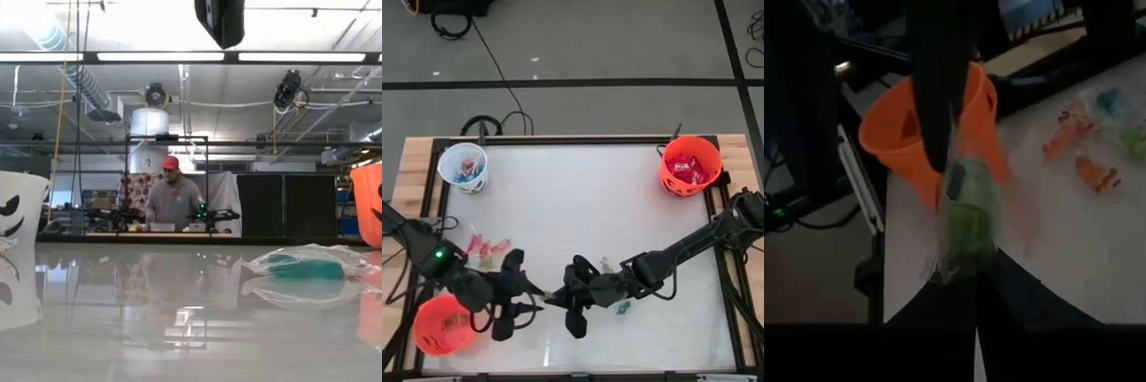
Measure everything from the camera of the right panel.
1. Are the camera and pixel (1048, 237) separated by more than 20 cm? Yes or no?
yes
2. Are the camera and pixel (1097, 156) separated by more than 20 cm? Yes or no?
yes
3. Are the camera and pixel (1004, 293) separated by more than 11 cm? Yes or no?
no
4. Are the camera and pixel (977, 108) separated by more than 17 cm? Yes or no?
yes
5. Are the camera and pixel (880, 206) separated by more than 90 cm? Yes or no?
no
